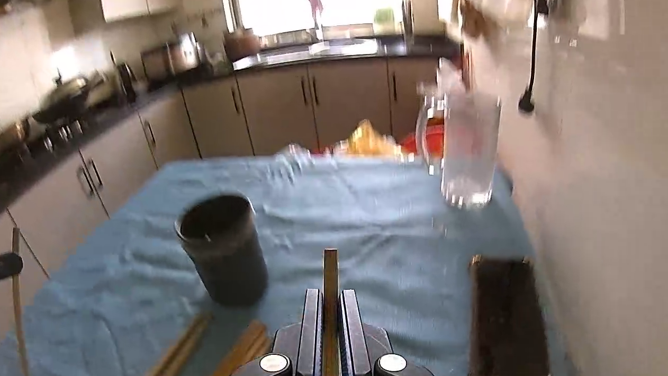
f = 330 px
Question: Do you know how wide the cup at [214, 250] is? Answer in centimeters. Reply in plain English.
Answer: The real width of the cup at [214, 250] is roughly 7.2cm.

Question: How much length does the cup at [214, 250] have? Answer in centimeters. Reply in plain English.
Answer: The physical length of the cup at [214, 250] comes to roughly 12.1cm.

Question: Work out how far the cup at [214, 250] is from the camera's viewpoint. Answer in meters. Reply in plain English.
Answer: In camera coordinates, the cup at [214, 250] has a depth of 0.294m.

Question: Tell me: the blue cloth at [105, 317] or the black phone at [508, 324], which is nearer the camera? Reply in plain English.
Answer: The blue cloth at [105, 317] and the black phone at [508, 324] differ in depth, and the closer of them is the black phone.

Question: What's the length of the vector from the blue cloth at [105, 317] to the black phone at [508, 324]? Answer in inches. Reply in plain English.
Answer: The distance separating the blue cloth at [105, 317] and the black phone at [508, 324] is roughly 18.5in.

